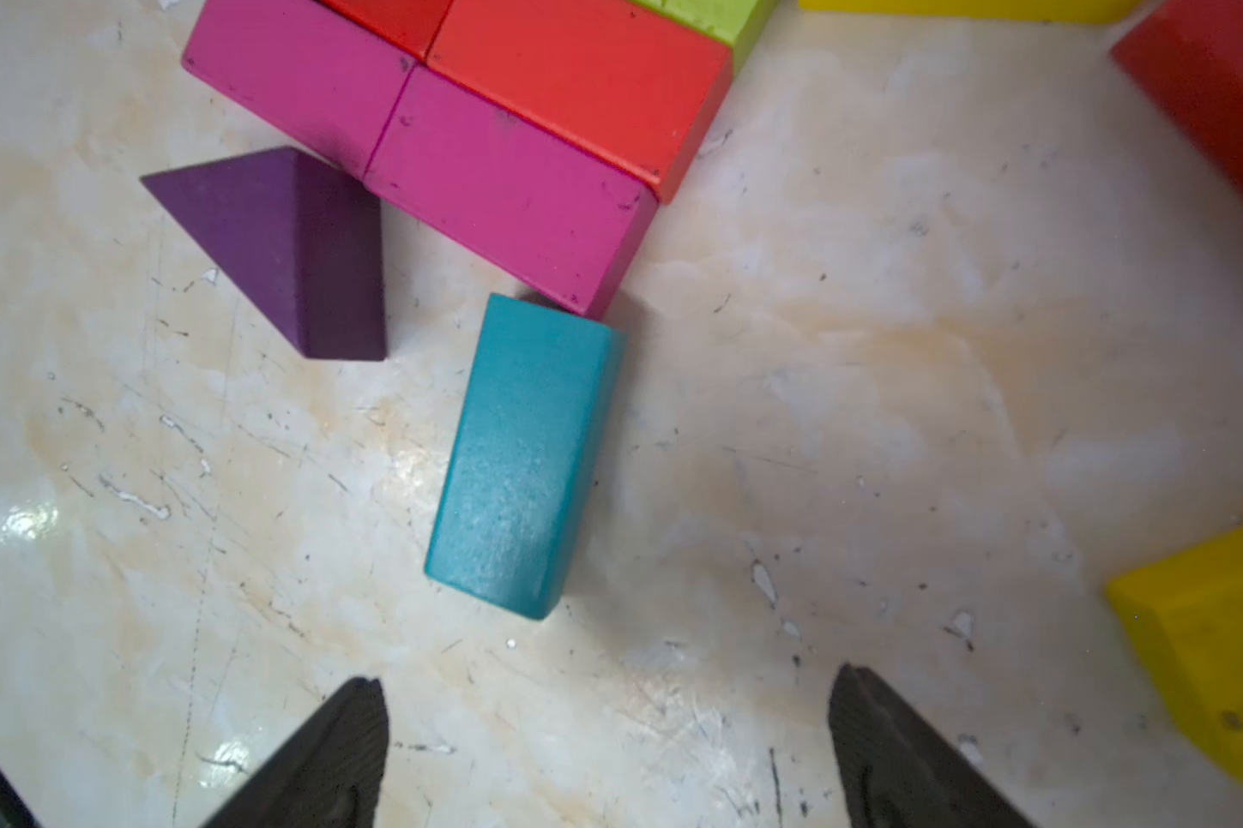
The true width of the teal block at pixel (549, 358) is 1.2 in.
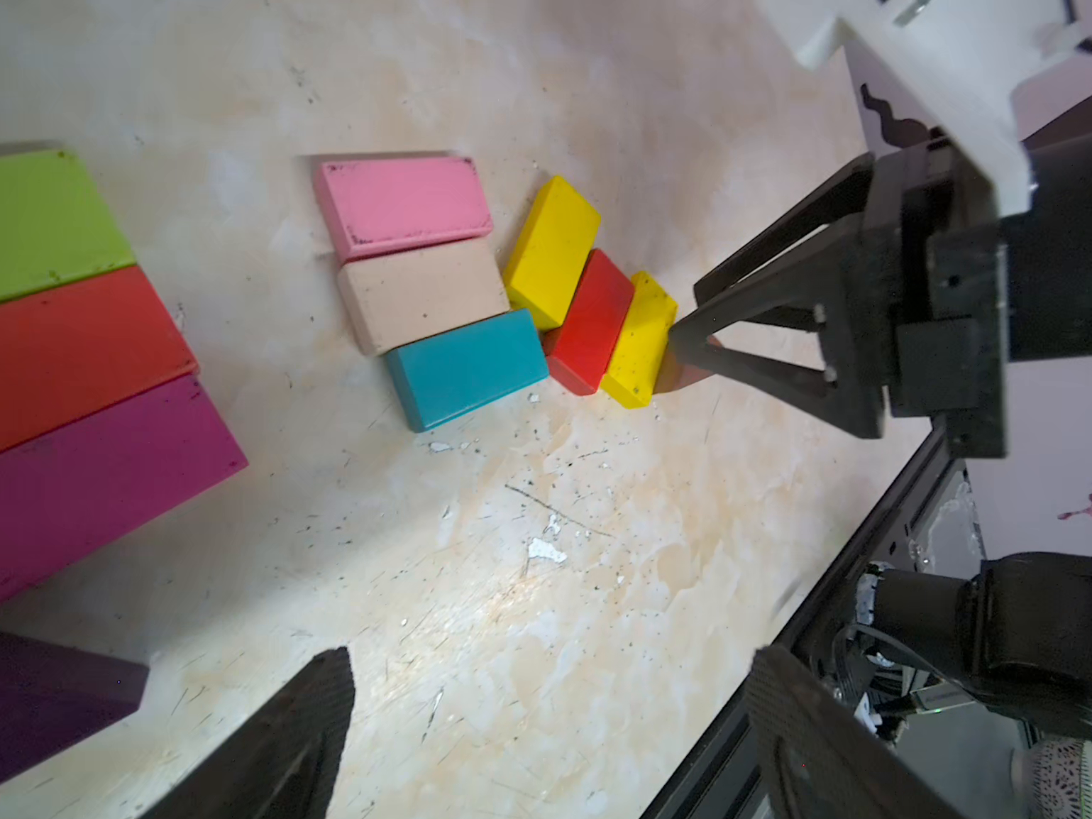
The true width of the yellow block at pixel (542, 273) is 1.3 in.
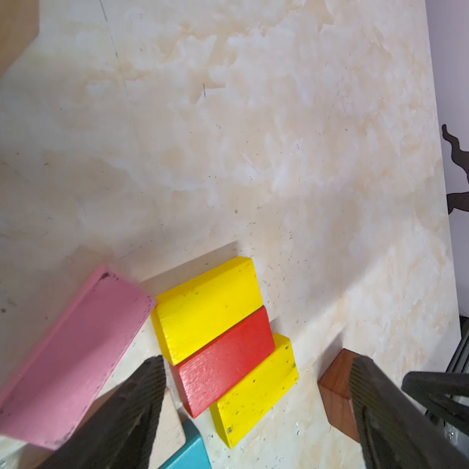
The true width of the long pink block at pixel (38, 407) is 1.1 in.
